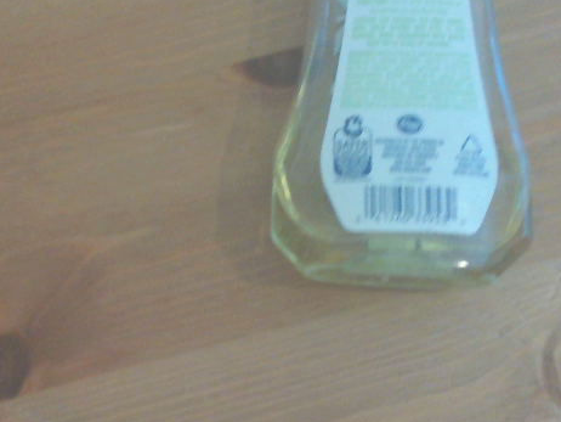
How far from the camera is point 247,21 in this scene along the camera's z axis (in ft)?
0.82

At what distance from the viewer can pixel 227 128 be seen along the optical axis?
0.24 meters

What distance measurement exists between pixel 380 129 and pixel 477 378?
82 millimetres

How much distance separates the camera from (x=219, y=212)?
234 millimetres

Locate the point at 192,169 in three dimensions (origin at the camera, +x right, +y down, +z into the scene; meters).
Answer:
(-0.028, -0.013, 0.237)

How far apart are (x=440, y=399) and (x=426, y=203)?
0.210 ft

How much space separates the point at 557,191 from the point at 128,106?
0.460 ft

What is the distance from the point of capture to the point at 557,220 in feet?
0.77

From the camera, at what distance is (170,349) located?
226 millimetres

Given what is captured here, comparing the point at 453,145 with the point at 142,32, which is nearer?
the point at 453,145

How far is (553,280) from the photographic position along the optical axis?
0.760 feet

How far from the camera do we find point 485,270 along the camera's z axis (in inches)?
8.09

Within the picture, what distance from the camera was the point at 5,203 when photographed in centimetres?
23.3

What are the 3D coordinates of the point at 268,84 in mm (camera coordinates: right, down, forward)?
(-4, -42, 244)

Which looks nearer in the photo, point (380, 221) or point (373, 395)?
point (380, 221)

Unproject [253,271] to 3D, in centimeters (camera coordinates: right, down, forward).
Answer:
(-0.9, 1.9, 23.0)

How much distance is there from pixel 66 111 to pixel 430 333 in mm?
136

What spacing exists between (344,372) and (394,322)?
22 mm

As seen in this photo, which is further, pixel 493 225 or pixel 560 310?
pixel 560 310

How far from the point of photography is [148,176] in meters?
0.24

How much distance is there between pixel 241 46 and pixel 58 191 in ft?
0.25
